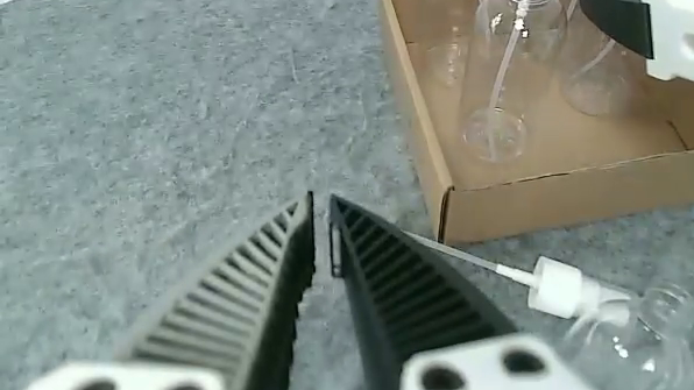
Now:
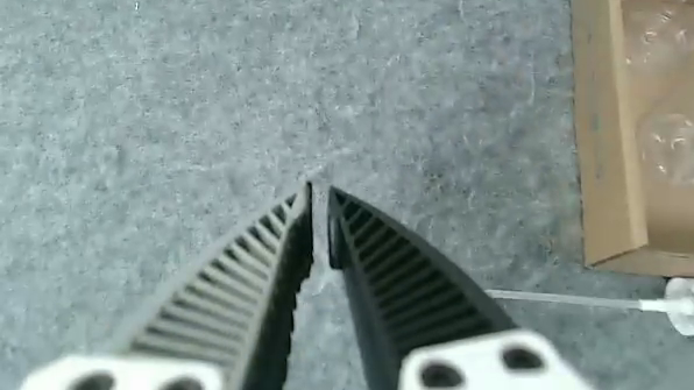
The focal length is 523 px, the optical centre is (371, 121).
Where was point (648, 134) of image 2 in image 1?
[470, 131]
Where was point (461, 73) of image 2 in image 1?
[303, 123]
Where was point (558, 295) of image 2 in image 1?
hidden
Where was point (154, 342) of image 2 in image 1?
on the gripper
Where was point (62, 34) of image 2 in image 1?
out of view
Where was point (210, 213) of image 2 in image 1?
[73, 300]
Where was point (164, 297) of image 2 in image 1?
on the gripper
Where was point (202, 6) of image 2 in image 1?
[60, 124]
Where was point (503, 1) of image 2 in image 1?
[330, 63]
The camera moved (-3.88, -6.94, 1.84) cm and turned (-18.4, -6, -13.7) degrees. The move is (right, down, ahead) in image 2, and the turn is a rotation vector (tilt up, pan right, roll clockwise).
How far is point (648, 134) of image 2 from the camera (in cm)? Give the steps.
Match in image 1: (470, 131)
Lens distortion: small
Corrected for the turn = (470, 131) rotated by (18.4, 6, 13.7) degrees = (549, -10)
Shift in y = -10 - 134 = -144 px
Pixels from centre = -10 - 121 = -131 px
Depth = (focal length * move down - pixels from centre * move ahead) / shift = (523 * (-6.94) - (-131) * 1.84) / (-144) = (-3629.62 - (-241.04)) / (-144) = -3388.58 / (-144) = 23.5 cm
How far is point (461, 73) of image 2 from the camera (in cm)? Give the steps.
Match in image 1: (303, 123)
Lens distortion: small
Corrected for the turn = (303, 123) rotated by (18.4, 6, 13.7) degrees = (378, -59)
Shift in y = -59 - 73 = -132 px
Pixels from centre = -59 - 121 = -180 px
Depth = (focal length * move down - pixels from centre * move ahead) / shift = (523 * (-6.94) - (-180) * 1.84) / (-132) = (-3629.62 - (-331.2)) / (-132) = -3298.42 / (-132) = 25.0 cm
